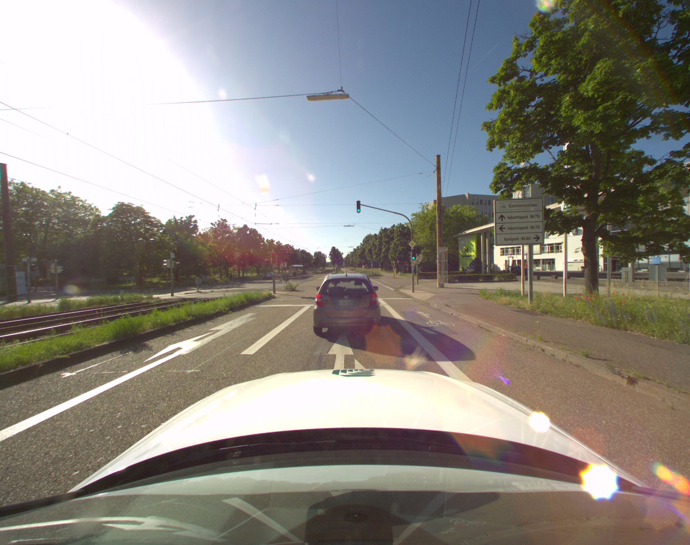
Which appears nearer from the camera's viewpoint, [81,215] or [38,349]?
[38,349]

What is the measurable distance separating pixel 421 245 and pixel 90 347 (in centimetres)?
5426

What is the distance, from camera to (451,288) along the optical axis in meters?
20.9

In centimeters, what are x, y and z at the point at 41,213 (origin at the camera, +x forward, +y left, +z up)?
(3897, 4653, 853)

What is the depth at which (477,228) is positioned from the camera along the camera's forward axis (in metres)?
43.8

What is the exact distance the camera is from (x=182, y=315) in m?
7.95

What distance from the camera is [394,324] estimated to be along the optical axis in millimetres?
7574

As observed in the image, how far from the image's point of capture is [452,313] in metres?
9.51

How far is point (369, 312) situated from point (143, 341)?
5298 mm

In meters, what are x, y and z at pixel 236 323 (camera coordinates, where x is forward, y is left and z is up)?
(8.06, 3.55, -1.61)

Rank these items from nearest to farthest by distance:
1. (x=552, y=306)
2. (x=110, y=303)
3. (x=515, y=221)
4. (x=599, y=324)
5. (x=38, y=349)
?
(x=38, y=349), (x=599, y=324), (x=552, y=306), (x=515, y=221), (x=110, y=303)

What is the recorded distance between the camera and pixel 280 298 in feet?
52.6

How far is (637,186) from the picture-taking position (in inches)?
351

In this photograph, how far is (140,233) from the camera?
37.7 metres

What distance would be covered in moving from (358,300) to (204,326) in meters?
4.91

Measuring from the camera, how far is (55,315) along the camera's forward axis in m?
10.4

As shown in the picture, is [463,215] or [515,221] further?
[463,215]

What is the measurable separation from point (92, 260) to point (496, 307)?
4936 cm

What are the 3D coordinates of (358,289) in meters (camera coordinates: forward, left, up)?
(7.50, -0.24, -0.53)

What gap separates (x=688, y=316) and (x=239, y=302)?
44.8ft

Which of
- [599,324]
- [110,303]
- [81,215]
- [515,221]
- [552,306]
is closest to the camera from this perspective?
[599,324]

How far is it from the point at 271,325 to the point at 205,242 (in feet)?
178

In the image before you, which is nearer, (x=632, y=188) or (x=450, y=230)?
(x=632, y=188)
